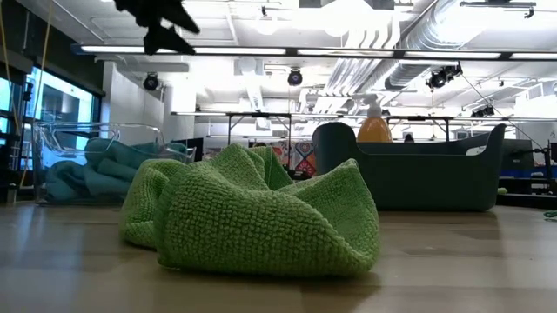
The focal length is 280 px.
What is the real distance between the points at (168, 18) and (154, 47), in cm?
8.9
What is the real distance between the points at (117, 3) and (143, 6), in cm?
5.3
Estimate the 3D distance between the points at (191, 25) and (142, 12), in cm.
8.8
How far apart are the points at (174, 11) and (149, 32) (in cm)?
8.5
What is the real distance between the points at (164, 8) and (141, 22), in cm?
7.0
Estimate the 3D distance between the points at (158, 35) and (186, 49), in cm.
5.8
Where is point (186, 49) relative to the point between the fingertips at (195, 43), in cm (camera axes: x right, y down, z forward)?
-2.1, 0.4, 1.8
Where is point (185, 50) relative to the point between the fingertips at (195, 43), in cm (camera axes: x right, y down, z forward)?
-2.3, 0.8, 1.6
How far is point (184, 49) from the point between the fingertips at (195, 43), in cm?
3.1
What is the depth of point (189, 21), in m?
0.478
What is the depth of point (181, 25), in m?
0.470
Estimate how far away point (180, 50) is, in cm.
52.6
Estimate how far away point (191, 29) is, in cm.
47.7
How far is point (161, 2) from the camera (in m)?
0.454
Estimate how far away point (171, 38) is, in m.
0.528
